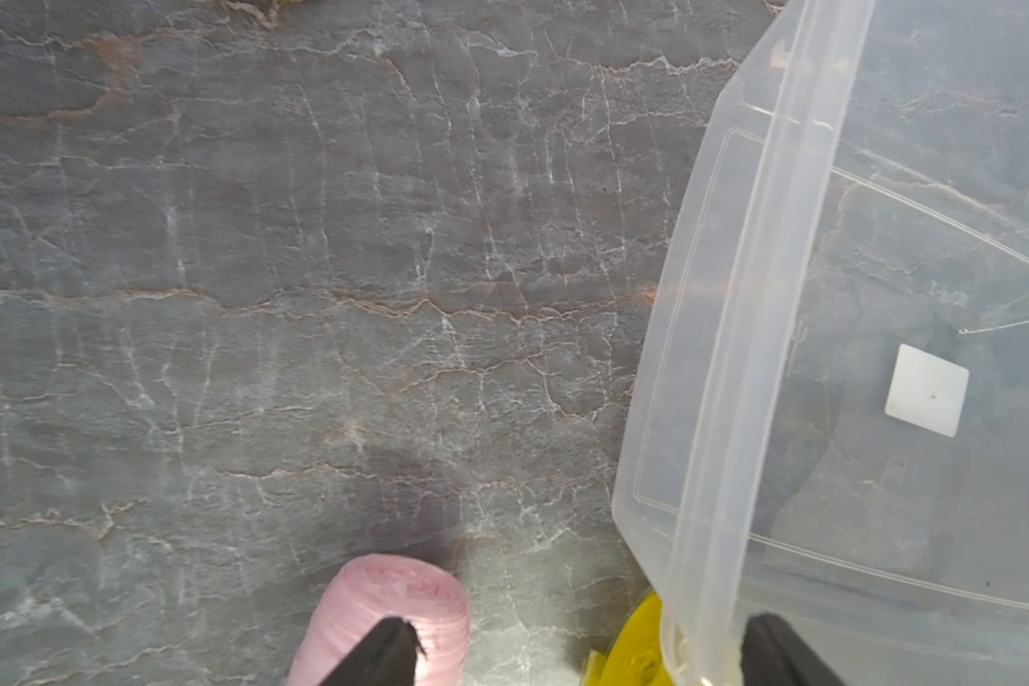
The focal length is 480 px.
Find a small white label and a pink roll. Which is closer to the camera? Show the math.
Small white label: pixel (927, 394), depth ~ 22.1 cm
Pink roll: pixel (385, 585), depth ~ 14.0 cm
Depths: 14.0 < 22.1
Closer to the camera: pink roll
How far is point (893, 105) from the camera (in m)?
0.216
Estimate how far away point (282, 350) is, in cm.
16.3
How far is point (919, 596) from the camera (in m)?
0.221
